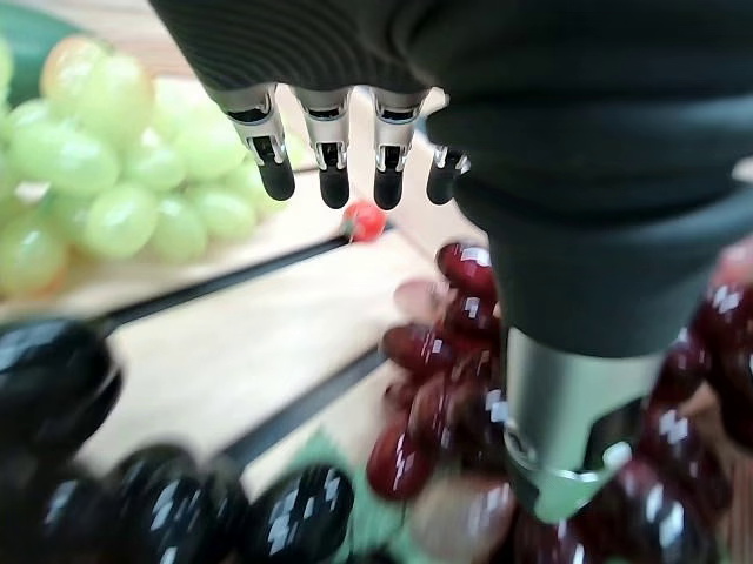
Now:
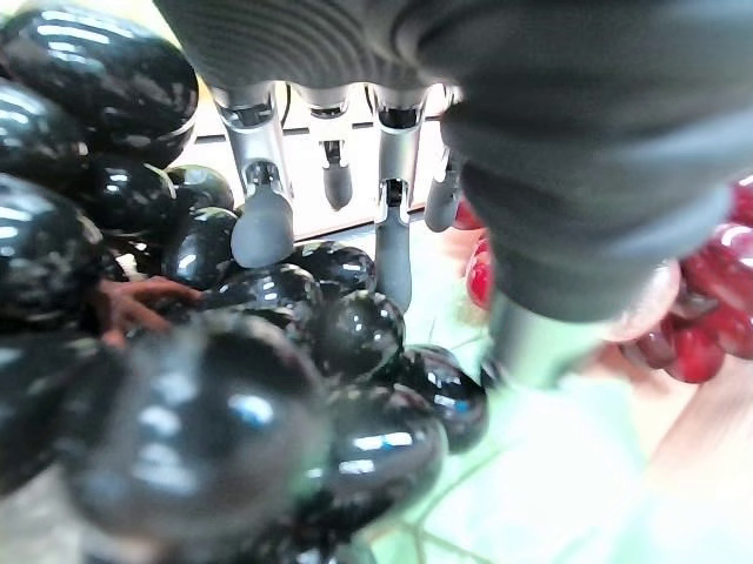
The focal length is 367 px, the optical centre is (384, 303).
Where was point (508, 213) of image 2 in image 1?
on the gripper
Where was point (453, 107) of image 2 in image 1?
on the gripper
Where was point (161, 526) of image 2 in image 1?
out of view
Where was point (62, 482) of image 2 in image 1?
out of view
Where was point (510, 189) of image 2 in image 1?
on the gripper
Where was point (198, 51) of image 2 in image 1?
on the gripper
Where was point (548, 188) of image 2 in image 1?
on the gripper
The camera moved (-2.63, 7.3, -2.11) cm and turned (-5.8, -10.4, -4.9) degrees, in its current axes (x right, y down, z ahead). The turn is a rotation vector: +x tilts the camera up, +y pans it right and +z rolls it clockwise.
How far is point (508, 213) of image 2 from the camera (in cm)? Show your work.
Match in image 1: it moves with the camera, so can't triangulate
Estimated depth ≈ 7.2 cm
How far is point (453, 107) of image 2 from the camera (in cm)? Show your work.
Match in image 1: it moves with the camera, so can't triangulate
Estimated depth ≈ 6.5 cm
